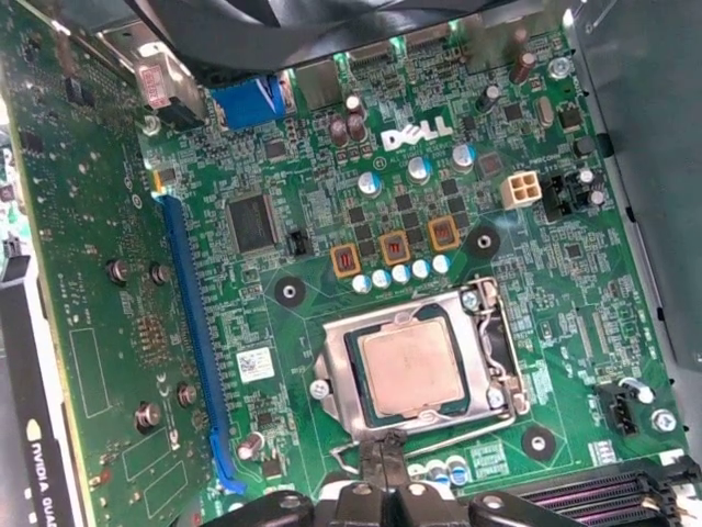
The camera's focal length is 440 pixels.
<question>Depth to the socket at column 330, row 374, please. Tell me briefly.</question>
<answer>About 16.2 centimetres.</answer>
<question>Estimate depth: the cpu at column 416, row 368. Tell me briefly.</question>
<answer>That's 15.5 centimetres.</answer>
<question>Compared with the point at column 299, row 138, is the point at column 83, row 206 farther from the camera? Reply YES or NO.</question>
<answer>NO</answer>
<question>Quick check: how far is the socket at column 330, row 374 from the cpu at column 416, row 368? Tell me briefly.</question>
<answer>They're about 3.2 centimetres apart.</answer>
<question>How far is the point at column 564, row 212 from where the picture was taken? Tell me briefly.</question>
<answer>15.2 centimetres, roughly.</answer>
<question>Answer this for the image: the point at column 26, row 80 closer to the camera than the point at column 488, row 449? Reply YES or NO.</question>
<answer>YES</answer>
